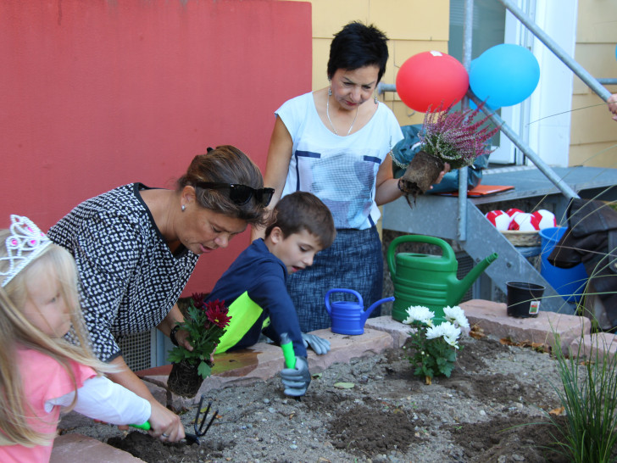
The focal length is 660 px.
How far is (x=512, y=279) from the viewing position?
12.9 feet

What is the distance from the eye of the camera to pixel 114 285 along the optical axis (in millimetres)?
2035

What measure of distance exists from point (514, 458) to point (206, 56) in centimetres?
262

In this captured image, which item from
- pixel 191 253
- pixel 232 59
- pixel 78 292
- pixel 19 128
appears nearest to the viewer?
pixel 78 292

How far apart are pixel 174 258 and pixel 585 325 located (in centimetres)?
227

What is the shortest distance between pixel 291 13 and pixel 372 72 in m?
1.02

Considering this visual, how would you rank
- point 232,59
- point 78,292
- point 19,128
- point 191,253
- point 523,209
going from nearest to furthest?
point 78,292 → point 191,253 → point 19,128 → point 232,59 → point 523,209

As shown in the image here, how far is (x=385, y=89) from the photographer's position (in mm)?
4645

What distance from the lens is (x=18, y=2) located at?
3016 mm

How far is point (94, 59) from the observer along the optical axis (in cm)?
329

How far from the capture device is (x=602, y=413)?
2082mm

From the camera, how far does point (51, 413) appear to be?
5.54 feet

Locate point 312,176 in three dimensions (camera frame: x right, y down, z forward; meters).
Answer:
(0.02, -0.27, 3.33)

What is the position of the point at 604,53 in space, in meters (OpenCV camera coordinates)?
(2.91, -1.74, 6.52)

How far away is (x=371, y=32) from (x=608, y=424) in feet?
6.60

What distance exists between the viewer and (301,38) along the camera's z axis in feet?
13.1

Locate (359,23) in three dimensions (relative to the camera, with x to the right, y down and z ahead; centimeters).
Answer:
(25, -101, 323)

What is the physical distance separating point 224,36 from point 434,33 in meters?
1.82

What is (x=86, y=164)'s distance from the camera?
332 centimetres

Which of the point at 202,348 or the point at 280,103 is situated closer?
the point at 202,348

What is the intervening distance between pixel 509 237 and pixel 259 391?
7.59ft

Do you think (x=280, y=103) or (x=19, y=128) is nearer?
(x=19, y=128)
